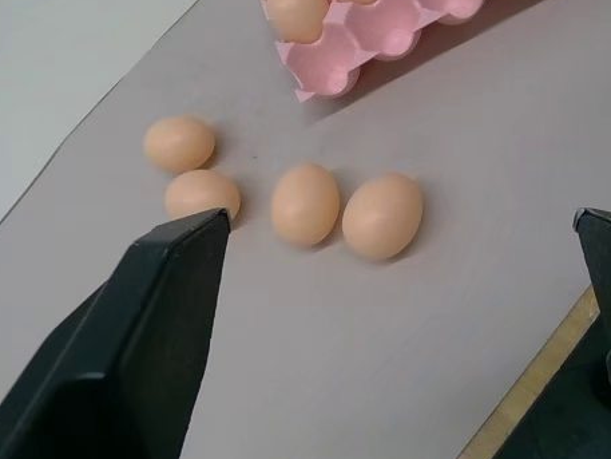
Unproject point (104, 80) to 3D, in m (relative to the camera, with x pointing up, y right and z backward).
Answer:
(0.122, -0.163, -0.437)

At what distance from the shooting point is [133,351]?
2.56 inches

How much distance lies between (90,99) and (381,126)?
25.7cm

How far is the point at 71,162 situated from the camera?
0.419m

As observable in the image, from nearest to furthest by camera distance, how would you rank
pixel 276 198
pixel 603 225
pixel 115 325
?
pixel 115 325
pixel 603 225
pixel 276 198

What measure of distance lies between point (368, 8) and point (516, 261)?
0.582ft

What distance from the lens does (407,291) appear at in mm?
268

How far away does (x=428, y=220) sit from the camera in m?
0.276

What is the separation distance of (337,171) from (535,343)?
0.474ft

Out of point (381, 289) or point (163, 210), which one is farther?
point (163, 210)

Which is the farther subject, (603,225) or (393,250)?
(393,250)

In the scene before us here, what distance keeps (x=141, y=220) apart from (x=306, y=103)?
137 millimetres

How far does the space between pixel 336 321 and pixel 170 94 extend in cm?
22.5

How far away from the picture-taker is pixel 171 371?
0.076m

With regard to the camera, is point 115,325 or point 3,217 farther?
point 3,217

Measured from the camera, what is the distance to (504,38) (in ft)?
0.959

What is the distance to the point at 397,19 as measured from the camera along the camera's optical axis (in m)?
0.306

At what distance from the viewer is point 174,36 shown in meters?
0.421

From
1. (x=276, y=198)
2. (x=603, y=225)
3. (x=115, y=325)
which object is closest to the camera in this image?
(x=115, y=325)

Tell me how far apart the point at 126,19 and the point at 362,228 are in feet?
1.058

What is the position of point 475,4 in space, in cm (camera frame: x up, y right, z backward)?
(12.8, 9.6, -28.3)

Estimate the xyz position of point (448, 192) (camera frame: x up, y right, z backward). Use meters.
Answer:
(0.020, 0.077, -0.276)

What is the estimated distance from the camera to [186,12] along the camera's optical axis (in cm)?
42.6
